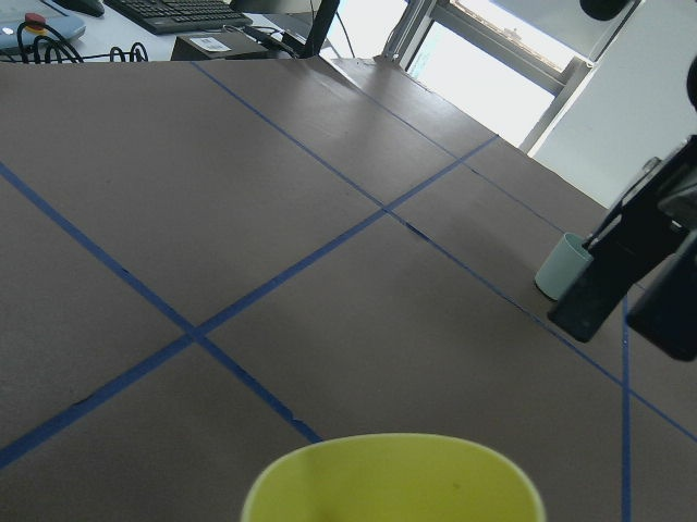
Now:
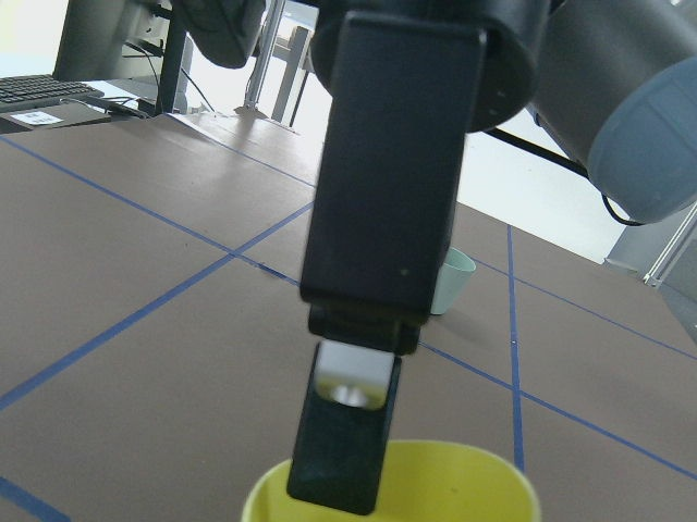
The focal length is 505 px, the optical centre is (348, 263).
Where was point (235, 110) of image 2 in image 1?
[374, 58]
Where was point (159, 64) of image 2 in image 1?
[318, 3]
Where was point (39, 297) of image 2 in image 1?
[245, 222]
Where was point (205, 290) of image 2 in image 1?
[366, 240]
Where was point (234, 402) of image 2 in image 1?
[398, 346]
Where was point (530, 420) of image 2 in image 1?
[638, 417]
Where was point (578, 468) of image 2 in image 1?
[677, 470]
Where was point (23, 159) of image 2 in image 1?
[213, 87]
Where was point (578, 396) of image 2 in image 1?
[681, 405]
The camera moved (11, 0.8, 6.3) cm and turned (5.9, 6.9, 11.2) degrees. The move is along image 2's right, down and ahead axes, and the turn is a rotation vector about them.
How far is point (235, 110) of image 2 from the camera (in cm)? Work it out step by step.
Same point in image 1: (374, 58)
Lens distortion: small
Corrected for the turn = (374, 58) rotated by (-5.9, -6.9, -11.2) degrees = (279, 120)
Shift in x = 279 - 235 = 44 px
Pixels from centre = 279 - 348 = -69 px
Depth = (focal length * move right - pixels from centre * move ahead) / shift = (505 * 11 - (-69) * 6.3) / 44 = (5555 - (-434.7)) / 44 = 5989.7 / 44 = 136.1 cm
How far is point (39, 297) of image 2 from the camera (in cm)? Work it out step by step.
Same point in image 1: (245, 222)
Lens distortion: small
Corrected for the turn = (245, 222) rotated by (-5.9, -6.9, -11.2) degrees = (179, 301)
Shift in x = 179 - 39 = 140 px
Pixels from centre = 179 - 348 = -169 px
Depth = (focal length * move right - pixels from centre * move ahead) / shift = (505 * 11 - (-169) * 6.3) / 140 = (5555 - (-1064.7)) / 140 = 6619.7 / 140 = 47.3 cm
